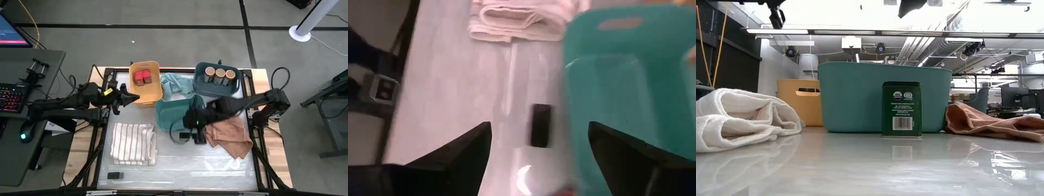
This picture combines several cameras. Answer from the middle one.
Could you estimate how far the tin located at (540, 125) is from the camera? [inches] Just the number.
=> 12.4
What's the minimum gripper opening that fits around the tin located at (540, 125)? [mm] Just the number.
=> 34
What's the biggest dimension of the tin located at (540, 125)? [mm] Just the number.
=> 77
